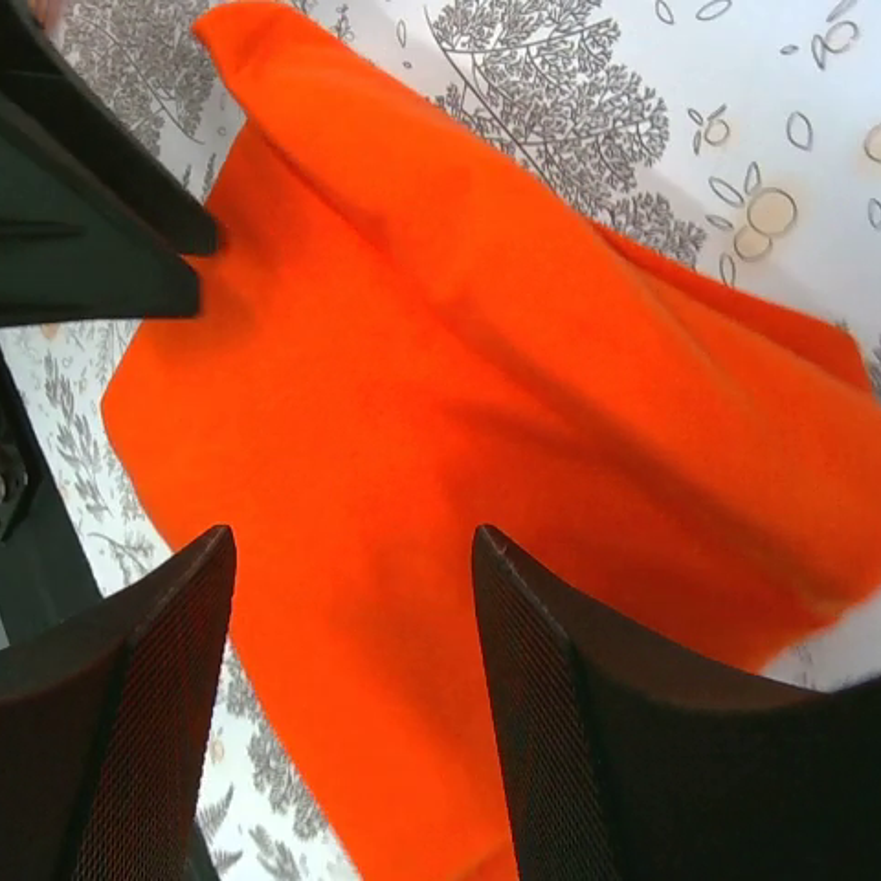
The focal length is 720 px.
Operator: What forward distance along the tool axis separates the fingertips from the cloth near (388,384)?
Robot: 2.8 inches
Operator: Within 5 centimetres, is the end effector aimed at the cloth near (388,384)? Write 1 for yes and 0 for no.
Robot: 1
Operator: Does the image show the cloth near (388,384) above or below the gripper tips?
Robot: above
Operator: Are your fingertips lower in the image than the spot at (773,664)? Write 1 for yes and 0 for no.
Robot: 0
